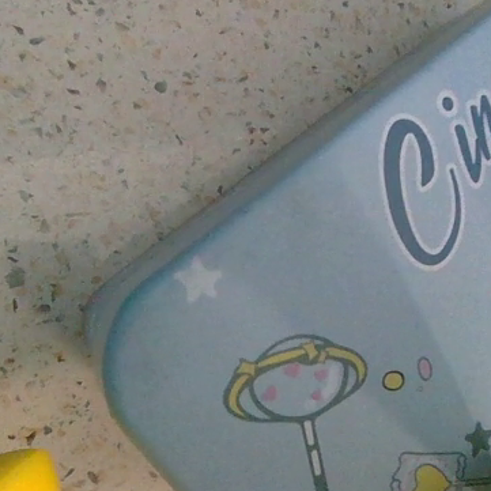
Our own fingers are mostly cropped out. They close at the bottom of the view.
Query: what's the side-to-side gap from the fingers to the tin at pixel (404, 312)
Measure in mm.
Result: Laterally, the tin at pixel (404, 312) lies away from the gripper tips by 20 millimeters right.
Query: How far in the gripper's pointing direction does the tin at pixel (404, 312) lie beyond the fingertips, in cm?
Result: To be level with the tin at pixel (404, 312), the gripper must still advance 0.5 centimeters.
